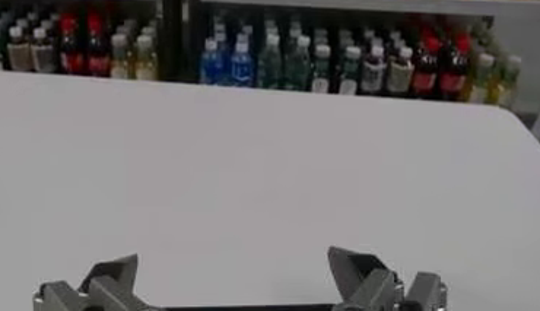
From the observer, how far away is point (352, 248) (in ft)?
1.204

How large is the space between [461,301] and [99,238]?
0.838ft

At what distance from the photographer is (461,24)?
4.674 feet

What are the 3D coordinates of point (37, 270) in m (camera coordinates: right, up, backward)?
(-0.159, -0.079, -0.316)

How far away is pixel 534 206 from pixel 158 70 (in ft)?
3.500

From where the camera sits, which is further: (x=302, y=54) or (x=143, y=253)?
(x=302, y=54)

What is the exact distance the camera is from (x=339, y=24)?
145.9cm

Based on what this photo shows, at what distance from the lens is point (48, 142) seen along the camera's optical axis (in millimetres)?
443

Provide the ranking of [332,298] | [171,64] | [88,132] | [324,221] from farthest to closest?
[171,64] → [88,132] → [324,221] → [332,298]

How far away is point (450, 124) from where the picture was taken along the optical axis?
1.751 feet

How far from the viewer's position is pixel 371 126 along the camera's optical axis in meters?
0.518

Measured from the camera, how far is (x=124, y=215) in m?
0.371

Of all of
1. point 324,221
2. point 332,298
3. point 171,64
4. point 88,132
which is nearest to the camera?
point 332,298

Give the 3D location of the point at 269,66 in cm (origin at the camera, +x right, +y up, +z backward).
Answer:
(-0.5, 23.8, -130.4)

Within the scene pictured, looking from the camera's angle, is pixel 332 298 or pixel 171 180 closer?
pixel 332 298

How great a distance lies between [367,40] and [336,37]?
0.283ft

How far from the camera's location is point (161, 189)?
1.316 feet

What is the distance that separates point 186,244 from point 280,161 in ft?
0.446

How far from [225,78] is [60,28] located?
0.473 metres

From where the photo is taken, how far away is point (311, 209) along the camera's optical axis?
39.8cm

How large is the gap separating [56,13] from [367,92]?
93.0 centimetres

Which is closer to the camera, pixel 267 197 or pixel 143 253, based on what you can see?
pixel 143 253

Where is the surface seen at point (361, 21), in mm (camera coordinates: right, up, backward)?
(265, 397, -1464)
